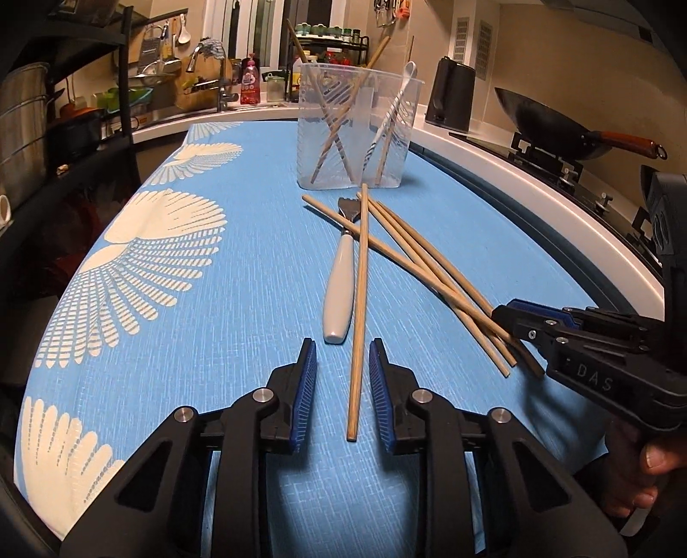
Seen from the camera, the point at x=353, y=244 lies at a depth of 215mm.
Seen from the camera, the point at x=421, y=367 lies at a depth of 135mm.
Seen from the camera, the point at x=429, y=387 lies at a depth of 125mm.
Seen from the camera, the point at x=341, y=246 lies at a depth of 198mm.
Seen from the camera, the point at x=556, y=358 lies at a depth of 86mm.
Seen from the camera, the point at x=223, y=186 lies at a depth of 296mm.
